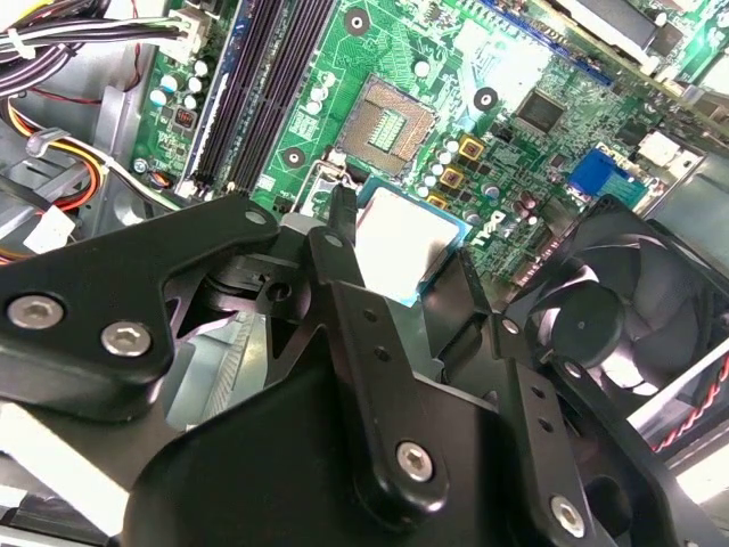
In terms of distance to the camera, between the green motherboard at pixel 456,70 and the black fan at pixel 614,331 the larger belongs to the green motherboard.
The open socket at pixel 387,125 and the black fan at pixel 614,331 are 145 mm apart.
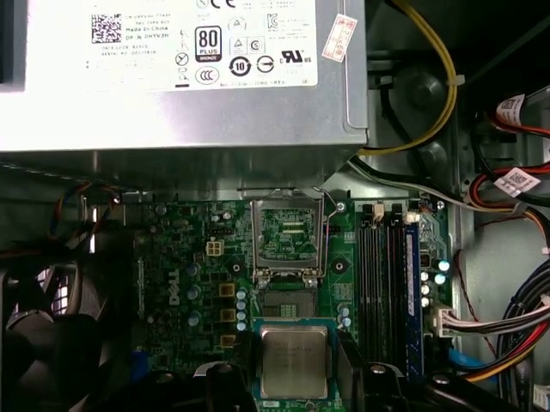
In terms of distance to the camera, between the green motherboard at pixel 172,257 and the cpu at pixel 294,360 the larger belongs to the green motherboard.
The spot at pixel 77,373 and the cpu at pixel 294,360 are 96 mm apart.
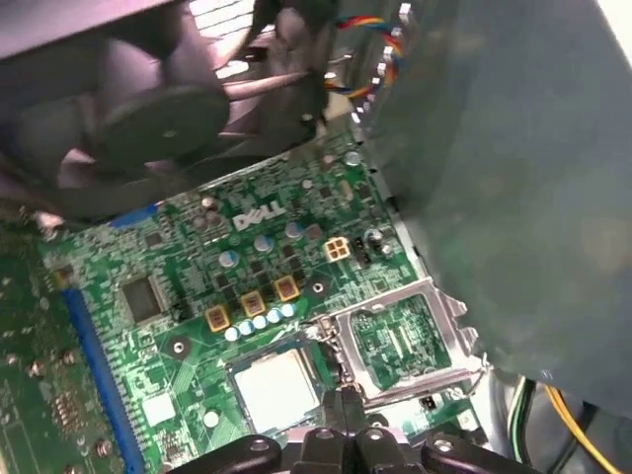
In terms of distance to the camera, between the grey box at pixel 513,197 and the pale silvery square at pixel 275,388 the larger belongs to the pale silvery square.
The grey box at pixel 513,197 and the spot at pixel 475,434 are 123 mm apart.
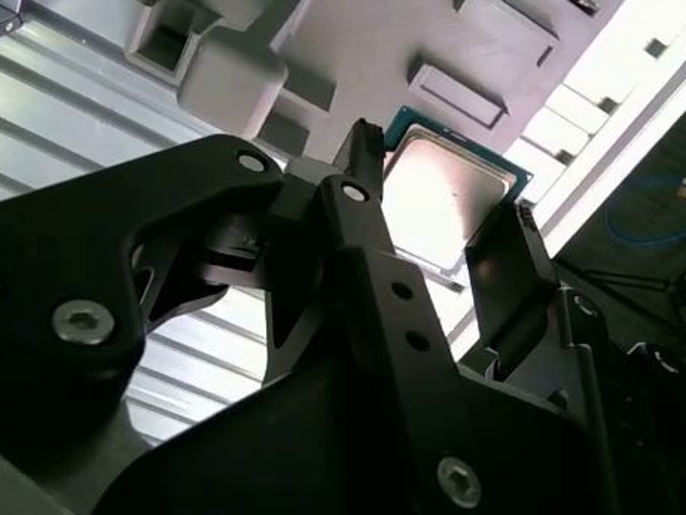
In terms of distance to the camera, between the spot at pixel 539,421 and the cpu at pixel 444,192 the larger belongs to the cpu at pixel 444,192.
The spot at pixel 683,226 and the cpu at pixel 444,192 are 1428 mm apart.
